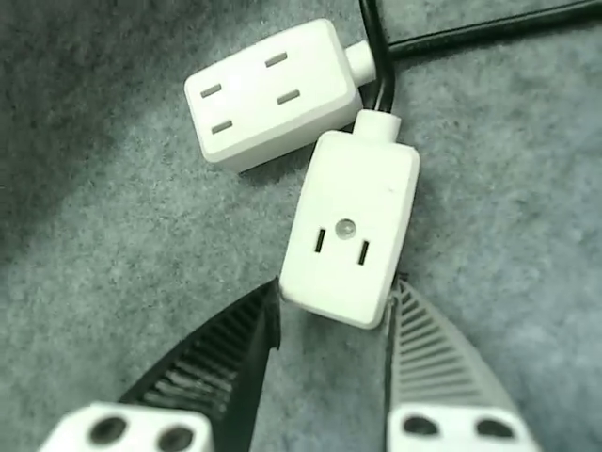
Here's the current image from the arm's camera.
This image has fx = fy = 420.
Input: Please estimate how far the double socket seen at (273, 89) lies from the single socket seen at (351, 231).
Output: Looks like 44 millimetres.
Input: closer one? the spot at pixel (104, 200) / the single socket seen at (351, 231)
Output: The closer one is the single socket seen at (351, 231).
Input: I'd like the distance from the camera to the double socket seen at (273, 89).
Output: 116 millimetres, roughly.
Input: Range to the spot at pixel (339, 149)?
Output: Roughly 111 millimetres.
